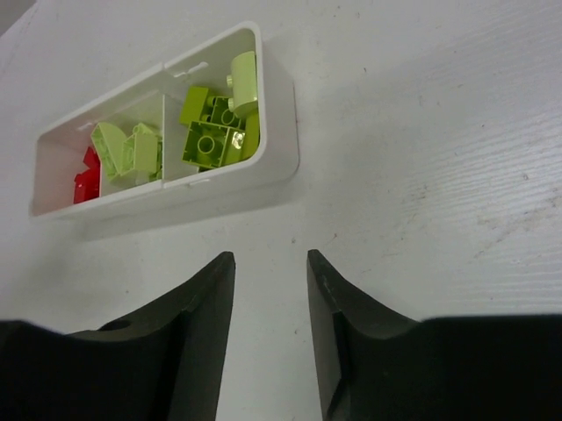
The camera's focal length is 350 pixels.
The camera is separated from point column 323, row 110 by 253 mm.
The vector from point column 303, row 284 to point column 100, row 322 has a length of 246 mm.
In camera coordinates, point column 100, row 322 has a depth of 362 mm.
